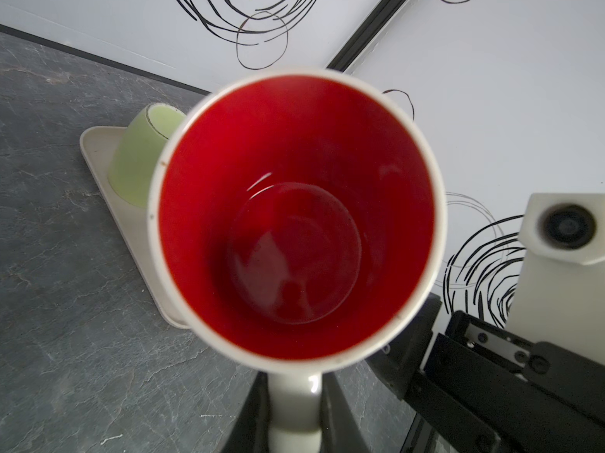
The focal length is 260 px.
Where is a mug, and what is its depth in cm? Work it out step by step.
Location: (155, 123)
Edges: (122, 198), (163, 104)
Apparent size = √((163 - 122)² + (198 - 104)²) = 103 px
True size ≈ 11.8 cm
Depth = focal length · true size / apparent size = 260 · 11.8 / 103 = 29.8 cm
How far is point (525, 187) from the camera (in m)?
0.487
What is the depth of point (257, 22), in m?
0.511
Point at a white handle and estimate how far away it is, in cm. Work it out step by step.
Location: (294, 431)
Edges: (270, 413), (319, 413)
Apparent size = 319 - 270 = 49 px
True size ≈ 1.3 cm
Depth = focal length · true size / apparent size = 260 · 1.3 / 49 = 6.9 cm
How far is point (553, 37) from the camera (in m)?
0.448
